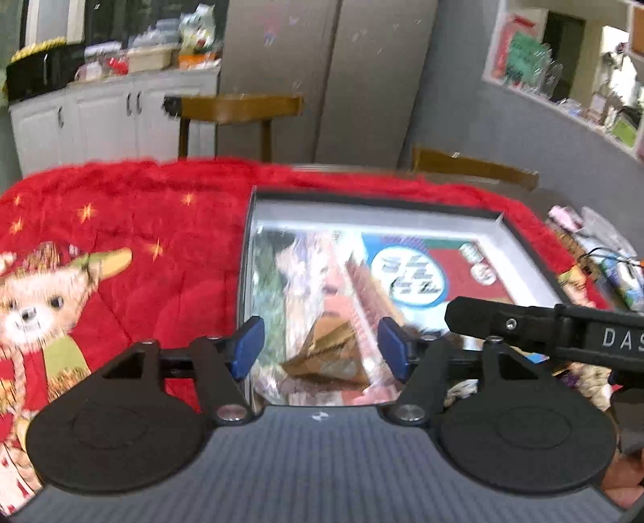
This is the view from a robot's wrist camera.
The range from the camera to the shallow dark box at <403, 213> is 0.32 meters.
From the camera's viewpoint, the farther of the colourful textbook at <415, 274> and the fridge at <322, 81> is the fridge.
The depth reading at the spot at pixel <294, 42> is 1.00 meters.
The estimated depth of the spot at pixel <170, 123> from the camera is 1.35 meters.
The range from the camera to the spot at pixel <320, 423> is 0.06 meters.
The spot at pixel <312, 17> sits 0.94 meters from the camera.
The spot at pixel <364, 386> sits 0.18 meters from the camera.
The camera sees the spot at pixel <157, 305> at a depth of 0.21 meters.
